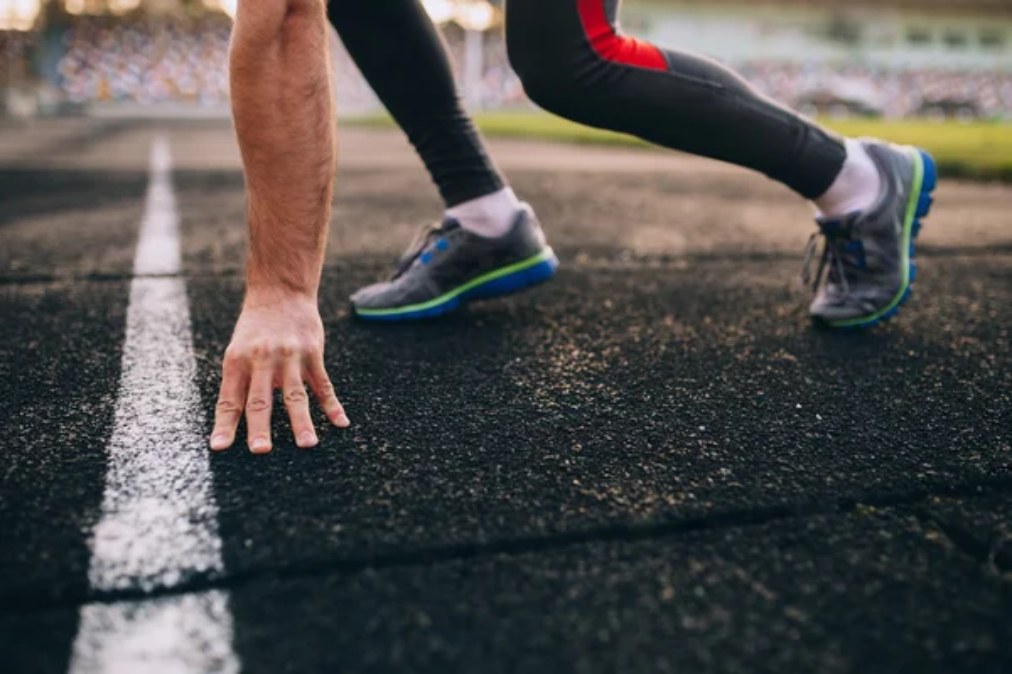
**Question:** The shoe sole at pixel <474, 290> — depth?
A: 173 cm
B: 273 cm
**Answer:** A

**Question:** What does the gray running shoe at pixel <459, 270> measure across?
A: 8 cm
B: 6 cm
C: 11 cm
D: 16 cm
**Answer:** C

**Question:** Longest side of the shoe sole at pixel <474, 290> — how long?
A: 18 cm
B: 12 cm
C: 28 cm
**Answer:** C

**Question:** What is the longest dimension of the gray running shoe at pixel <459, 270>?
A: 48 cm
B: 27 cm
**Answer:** B

